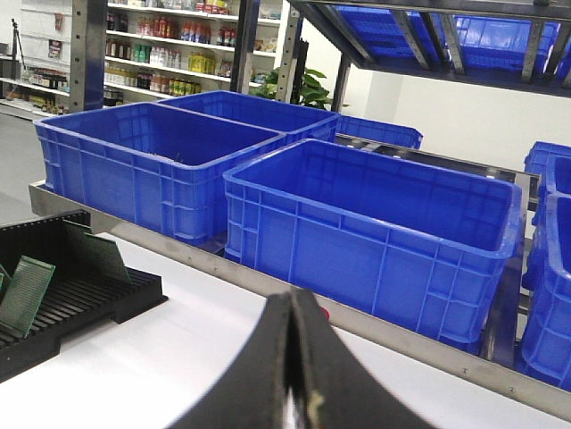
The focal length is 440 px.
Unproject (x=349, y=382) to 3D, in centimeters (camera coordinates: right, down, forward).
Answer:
(1.1, 2.9, 7.3)

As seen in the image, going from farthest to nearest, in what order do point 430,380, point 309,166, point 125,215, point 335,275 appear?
point 309,166, point 125,215, point 335,275, point 430,380

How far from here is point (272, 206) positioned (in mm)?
669

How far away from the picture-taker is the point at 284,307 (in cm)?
10.2

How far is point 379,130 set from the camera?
2.17m

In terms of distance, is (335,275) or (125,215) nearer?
(335,275)

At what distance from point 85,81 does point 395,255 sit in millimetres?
817

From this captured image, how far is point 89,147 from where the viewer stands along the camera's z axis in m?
0.83

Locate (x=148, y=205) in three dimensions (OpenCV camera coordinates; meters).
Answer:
(-0.245, 0.001, 0.805)

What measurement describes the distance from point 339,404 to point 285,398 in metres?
0.01

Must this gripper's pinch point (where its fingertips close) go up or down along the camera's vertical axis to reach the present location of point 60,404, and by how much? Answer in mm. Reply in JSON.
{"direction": "down", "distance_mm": 165}

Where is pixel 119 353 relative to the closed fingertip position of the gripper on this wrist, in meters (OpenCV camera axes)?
(-0.198, 0.145, 0.410)

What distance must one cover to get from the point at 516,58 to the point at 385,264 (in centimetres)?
176.8

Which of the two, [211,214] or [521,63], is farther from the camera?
[521,63]

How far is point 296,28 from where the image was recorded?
73.38 inches

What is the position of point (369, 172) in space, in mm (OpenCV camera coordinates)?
(179, -66, 903)

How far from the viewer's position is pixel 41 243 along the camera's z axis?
0.64 m

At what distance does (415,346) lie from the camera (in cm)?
61.2

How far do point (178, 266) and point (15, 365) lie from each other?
13.01 inches

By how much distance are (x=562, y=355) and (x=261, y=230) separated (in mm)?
428

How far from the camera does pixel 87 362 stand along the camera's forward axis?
0.50 m

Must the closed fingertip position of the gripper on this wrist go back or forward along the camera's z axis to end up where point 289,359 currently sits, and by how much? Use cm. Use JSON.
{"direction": "back", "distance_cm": 2.7}

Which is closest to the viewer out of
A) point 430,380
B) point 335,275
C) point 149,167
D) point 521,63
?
point 430,380

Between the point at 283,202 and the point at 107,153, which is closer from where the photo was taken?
the point at 283,202

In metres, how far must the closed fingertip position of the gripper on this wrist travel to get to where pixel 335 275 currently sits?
0.55

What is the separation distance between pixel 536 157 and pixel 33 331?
1725mm

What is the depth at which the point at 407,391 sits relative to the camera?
21.39 inches
